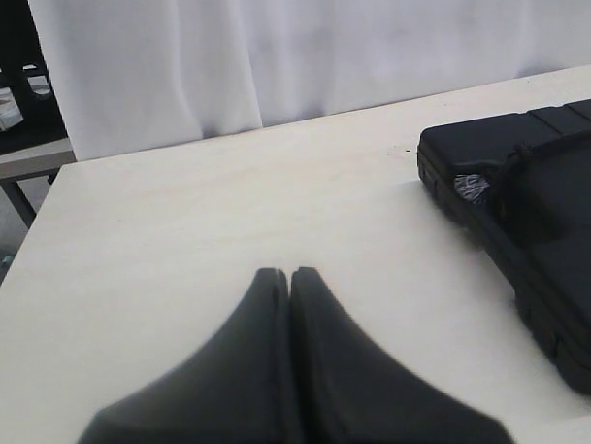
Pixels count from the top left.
In this image, the depth of the point at (437, 151) is roughly 44.0cm.
The camera sees the point at (560, 100) at a depth of 62.1cm.
Taking depth into account, the point at (560, 100) and the point at (91, 14) are 59.3cm apart.
The z-distance from the camera to the point at (89, 332) is 38.7cm.
The point at (116, 334) appears at a camera distance of 38.1cm.
Ranking the point at (382, 295) and the point at (91, 14) by depth, the farther comes out as the point at (91, 14).
The point at (186, 370) lies at roughly 7.0cm from the camera.
